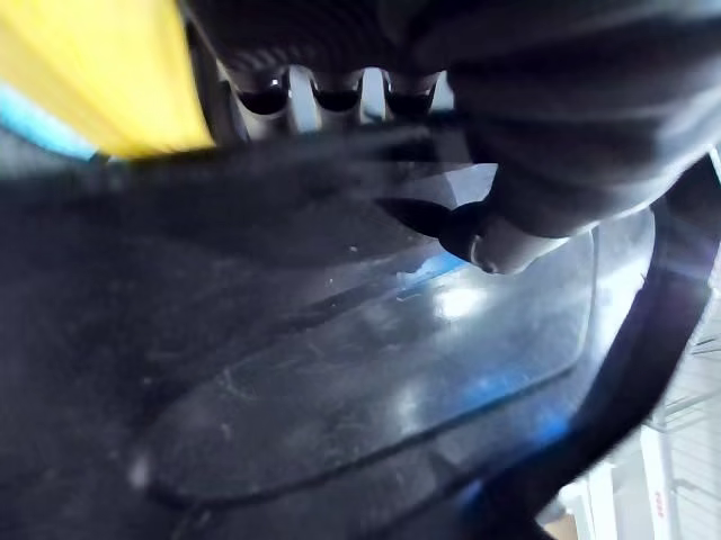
Taking the point at (365,350) as the reference, the point at (607,403) is farther away by 2 in.
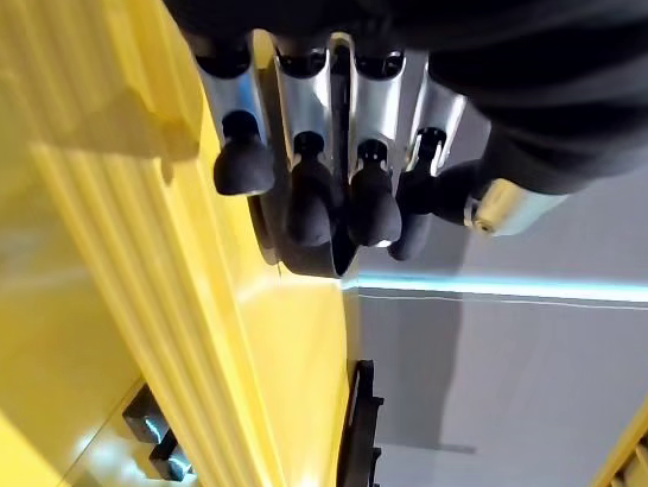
Taking the point at (354,200) as the reference, the point at (154,356) is farther away by 2 in.
